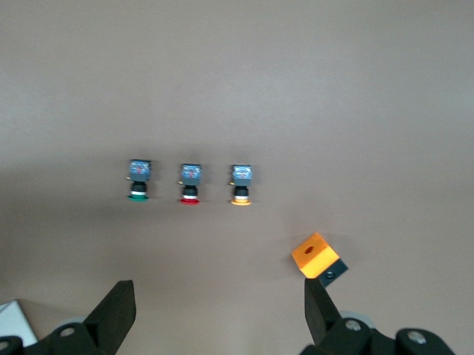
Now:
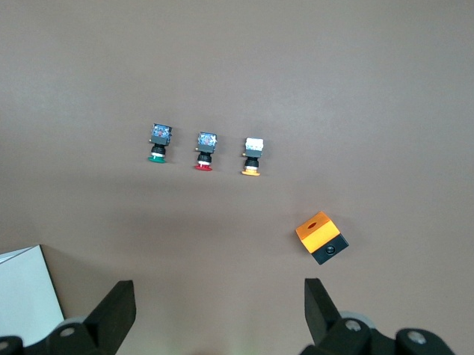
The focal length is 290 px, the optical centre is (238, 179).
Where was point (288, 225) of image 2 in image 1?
[283, 249]
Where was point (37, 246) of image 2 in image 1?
[13, 301]
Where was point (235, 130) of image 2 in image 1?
[220, 157]
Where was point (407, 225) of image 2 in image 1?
[401, 236]
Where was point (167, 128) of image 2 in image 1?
[146, 163]
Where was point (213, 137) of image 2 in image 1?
[197, 168]
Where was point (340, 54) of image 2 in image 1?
[325, 68]
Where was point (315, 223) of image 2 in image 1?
[312, 248]
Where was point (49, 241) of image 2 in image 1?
[27, 294]
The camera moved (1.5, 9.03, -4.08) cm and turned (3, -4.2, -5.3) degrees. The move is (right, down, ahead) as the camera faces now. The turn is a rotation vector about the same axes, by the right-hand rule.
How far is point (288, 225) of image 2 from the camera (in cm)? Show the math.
Match in image 1: (283, 249)
Lens distortion: small
Corrected for the turn = (283, 249) rotated by (-3, 4.2, 5.3) degrees = (298, 271)
Disparity in y = 271 - 225 = 46 px
Pixels from centre = 271 - 179 = 92 px
Depth = (focal length · move down - pixels from centre · move ahead) / disparity = (290 · 9.03 - 92 · (-4.08)) / 46 = (2618.7 - (-375.36)) / 46 = 2994.06 / 46 = 65.1 cm
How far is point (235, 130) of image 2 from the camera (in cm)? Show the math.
Match in image 1: (220, 157)
Lens distortion: small
Corrected for the turn = (220, 157) rotated by (-3, 4.2, 5.3) degrees = (243, 172)
Disparity in y = 172 - 130 = 42 px
Pixels from centre = 172 - 179 = -7 px
Depth = (focal length · move down - pixels from centre · move ahead) / disparity = (290 · 9.03 - (-7) · (-4.08)) / 42 = (2618.7 - 28.56) / 42 = 2590.14 / 42 = 61.7 cm
